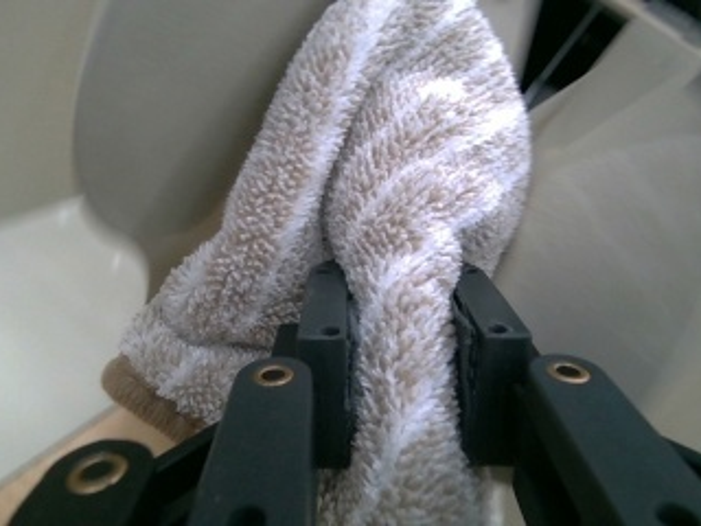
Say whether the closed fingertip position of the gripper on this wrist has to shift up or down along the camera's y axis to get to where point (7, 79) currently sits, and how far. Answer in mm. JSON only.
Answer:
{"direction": "up", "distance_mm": 62}

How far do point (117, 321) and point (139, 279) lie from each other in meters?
0.021

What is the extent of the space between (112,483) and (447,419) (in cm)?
4.8

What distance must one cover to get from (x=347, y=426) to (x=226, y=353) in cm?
4.0

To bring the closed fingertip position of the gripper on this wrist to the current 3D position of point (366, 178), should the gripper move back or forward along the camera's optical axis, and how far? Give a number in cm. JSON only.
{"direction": "back", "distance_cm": 2.1}

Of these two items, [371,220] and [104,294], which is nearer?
[371,220]

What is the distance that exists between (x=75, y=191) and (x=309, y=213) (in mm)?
147

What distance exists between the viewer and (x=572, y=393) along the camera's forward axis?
0.063 m

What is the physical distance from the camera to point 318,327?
0.077 metres

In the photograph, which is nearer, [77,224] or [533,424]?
[533,424]

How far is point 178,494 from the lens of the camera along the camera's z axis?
6.3 centimetres

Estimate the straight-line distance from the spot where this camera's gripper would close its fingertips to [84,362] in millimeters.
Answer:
111

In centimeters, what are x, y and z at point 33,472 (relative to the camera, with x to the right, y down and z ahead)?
(-8.9, 5.9, 13.3)

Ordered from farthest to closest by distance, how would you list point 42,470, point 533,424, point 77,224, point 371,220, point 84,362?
point 77,224 → point 84,362 → point 42,470 → point 371,220 → point 533,424

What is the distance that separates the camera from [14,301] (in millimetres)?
161

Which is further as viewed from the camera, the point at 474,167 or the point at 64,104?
the point at 64,104

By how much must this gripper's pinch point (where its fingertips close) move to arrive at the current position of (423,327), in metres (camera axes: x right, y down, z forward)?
(0.003, 0.004, -0.032)

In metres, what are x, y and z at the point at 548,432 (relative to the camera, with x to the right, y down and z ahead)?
(0.025, 0.022, 0.061)

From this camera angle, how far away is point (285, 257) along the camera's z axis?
96 millimetres

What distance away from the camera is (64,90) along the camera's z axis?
16.1 centimetres

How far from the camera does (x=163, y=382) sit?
0.105m

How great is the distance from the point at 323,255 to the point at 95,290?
11.7cm

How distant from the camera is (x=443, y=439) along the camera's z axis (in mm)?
75

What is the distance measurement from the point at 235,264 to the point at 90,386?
0.300ft

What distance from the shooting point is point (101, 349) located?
0.534 feet

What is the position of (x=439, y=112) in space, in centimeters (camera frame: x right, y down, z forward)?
(1.7, -2.9, 9.2)

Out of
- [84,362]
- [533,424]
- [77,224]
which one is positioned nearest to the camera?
[533,424]
